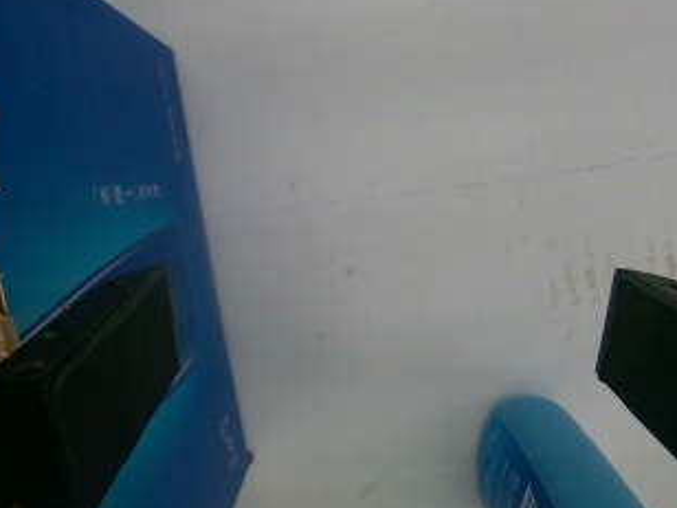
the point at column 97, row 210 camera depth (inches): 5.9
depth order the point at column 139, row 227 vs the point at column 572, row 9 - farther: point at column 572, row 9
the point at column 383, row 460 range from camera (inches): 10.9
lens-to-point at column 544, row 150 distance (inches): 9.6
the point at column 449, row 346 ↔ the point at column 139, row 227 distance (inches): 6.7
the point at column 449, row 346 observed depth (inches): 10.3
